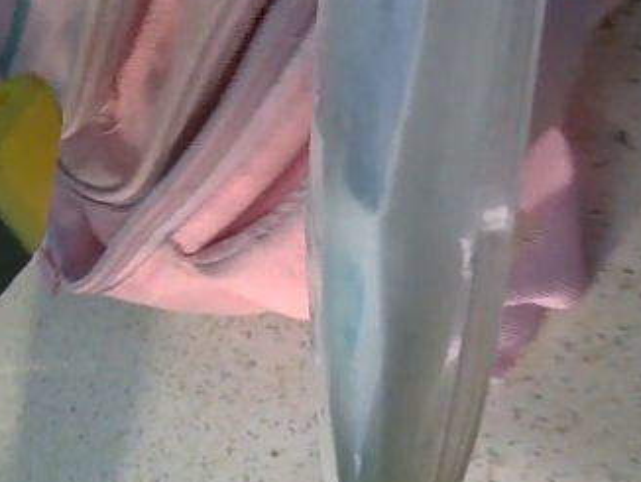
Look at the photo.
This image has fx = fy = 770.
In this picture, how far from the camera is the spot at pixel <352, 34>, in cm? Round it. around 10cm
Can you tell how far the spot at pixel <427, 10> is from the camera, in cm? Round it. around 9cm
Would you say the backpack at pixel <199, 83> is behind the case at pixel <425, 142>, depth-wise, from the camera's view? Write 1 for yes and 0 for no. 1
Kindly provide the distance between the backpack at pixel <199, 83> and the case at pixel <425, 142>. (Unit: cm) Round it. around 15cm
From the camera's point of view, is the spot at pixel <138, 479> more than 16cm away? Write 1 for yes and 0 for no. 1
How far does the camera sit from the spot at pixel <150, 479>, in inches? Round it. around 15in
